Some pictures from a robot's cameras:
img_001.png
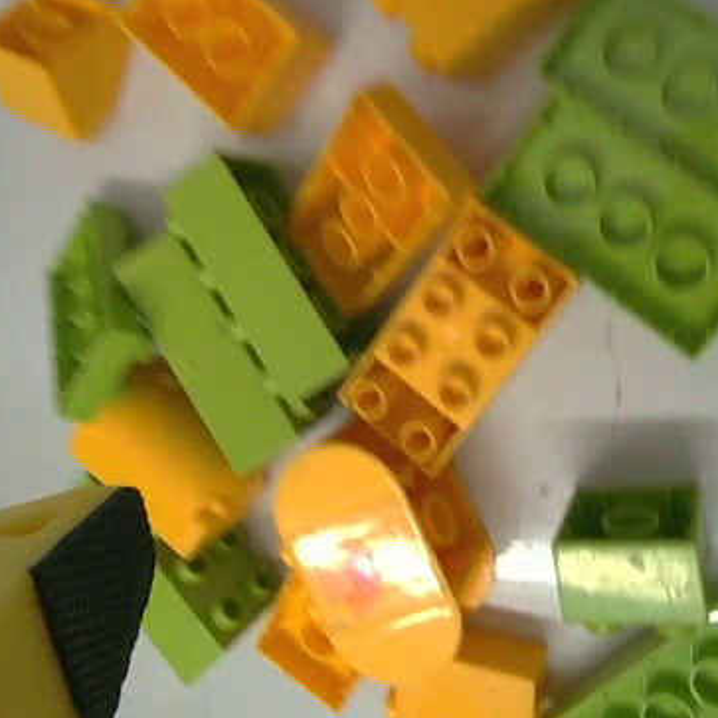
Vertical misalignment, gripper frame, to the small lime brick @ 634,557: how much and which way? down 6.2 centimeters
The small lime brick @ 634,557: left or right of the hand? right
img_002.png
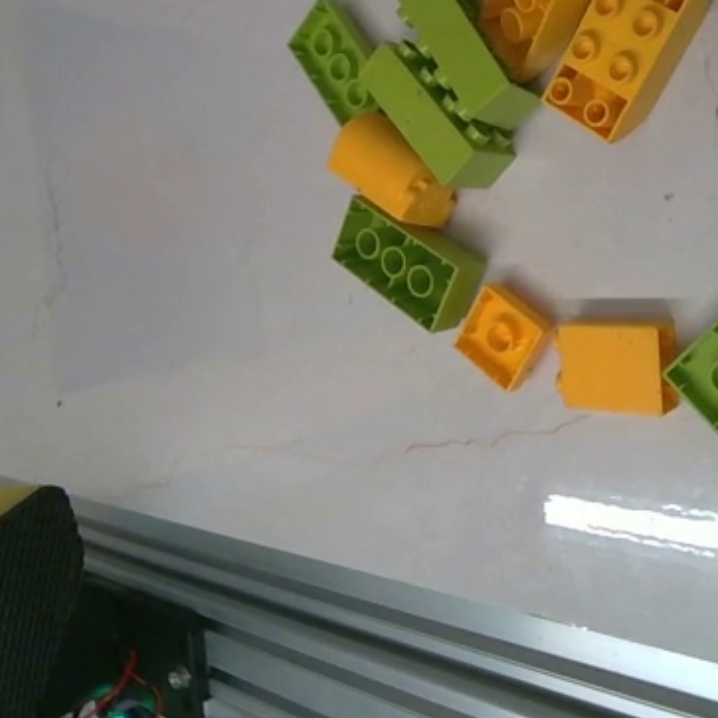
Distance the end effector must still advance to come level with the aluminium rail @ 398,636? around 18.2 centimeters
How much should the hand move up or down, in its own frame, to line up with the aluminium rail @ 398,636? down 26.4 centimeters
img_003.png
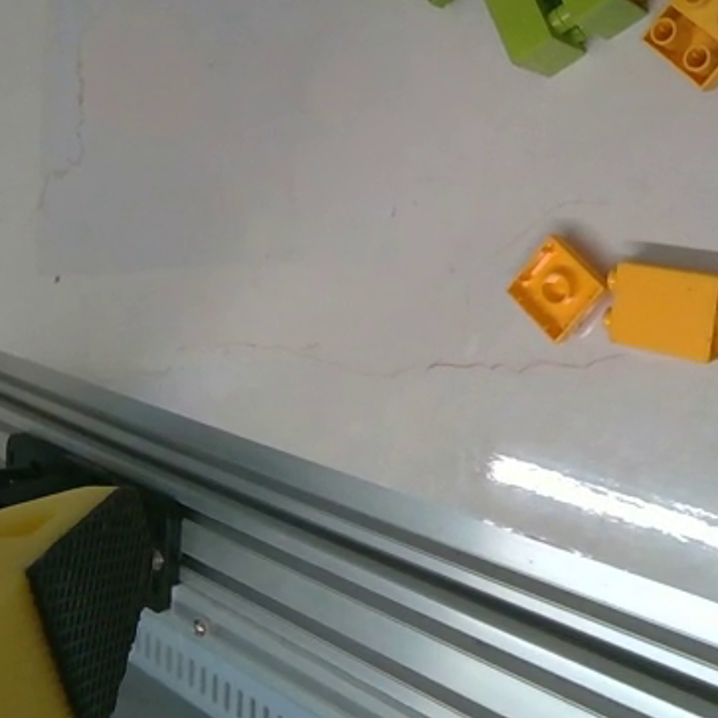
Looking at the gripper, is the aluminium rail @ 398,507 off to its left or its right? left
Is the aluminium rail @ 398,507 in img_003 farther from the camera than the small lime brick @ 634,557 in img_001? yes
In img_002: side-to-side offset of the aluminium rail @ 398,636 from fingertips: left 2.0 centimeters
